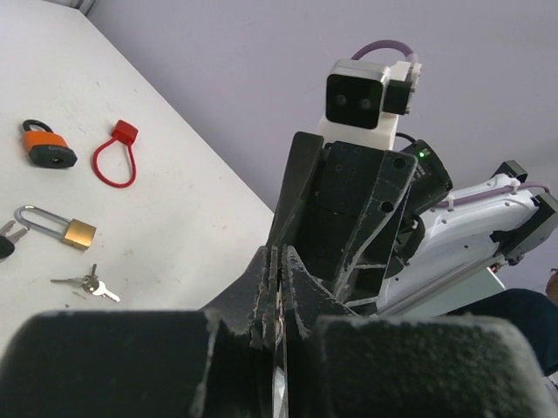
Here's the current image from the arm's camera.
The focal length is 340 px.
distance the spot at (271, 217) and the brass padlock at (62, 228)
A rough figure will do.
47cm

Depth order question: does the spot at (325, 176) come after the brass padlock at (62, 228) going away from the camera? Yes or no?
no

Could you estimate how far the orange padlock at (46, 146) is from the camera? A rough figure will do.
39cm

The spot at (523, 84) farther than the spot at (373, 65) by? A rough figure will do.
40cm

